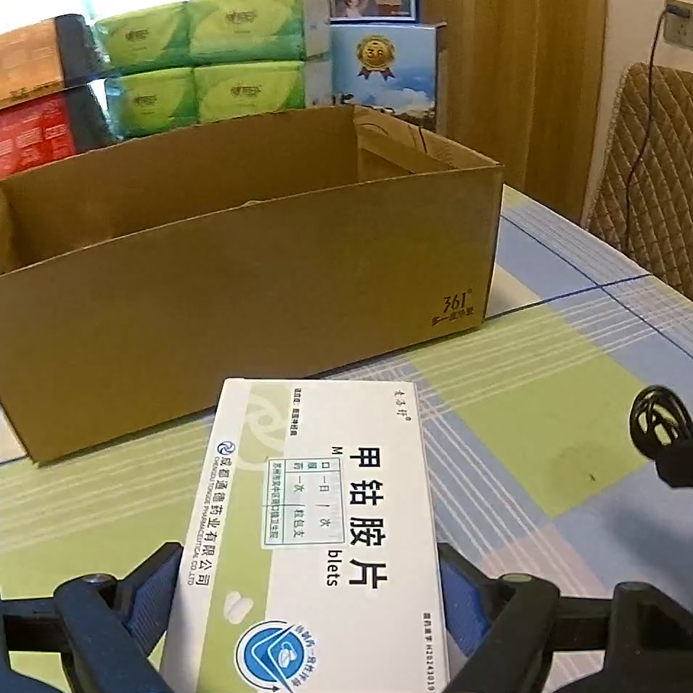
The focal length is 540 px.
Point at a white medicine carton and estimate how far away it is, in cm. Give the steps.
Location: (309, 576)
Endpoints: (186, 539), (435, 547)
Apparent size = √((435 - 186)² + (547 - 539)²) = 249 px
Physical size ≈ 6.7 cm
Depth = focal length · physical size / apparent size = 540 · 6.7 / 249 = 14.5 cm
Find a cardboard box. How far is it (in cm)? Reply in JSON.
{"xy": [123, 279], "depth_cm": 25.8}
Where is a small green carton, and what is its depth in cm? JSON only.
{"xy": [276, 19], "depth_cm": 43.4}
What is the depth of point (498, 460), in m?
0.300
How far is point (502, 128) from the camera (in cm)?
81.1
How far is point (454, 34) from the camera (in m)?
0.662
